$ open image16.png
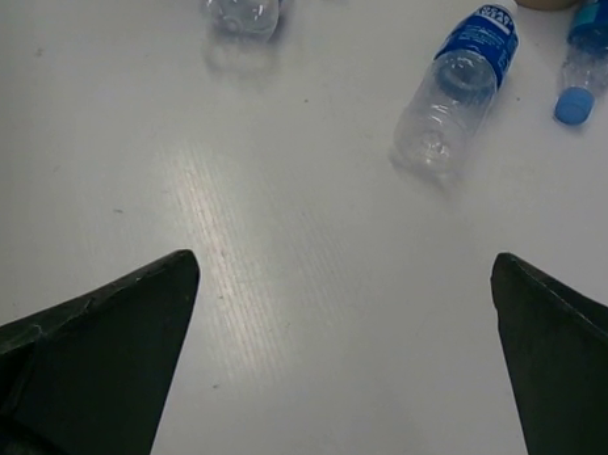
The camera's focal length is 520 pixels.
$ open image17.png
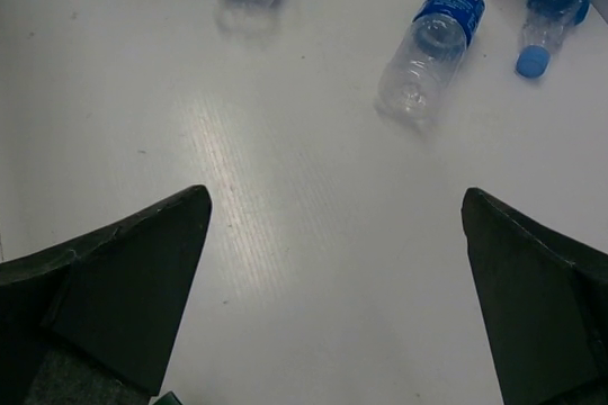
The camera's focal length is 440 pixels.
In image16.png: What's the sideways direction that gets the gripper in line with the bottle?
right

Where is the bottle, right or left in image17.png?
right

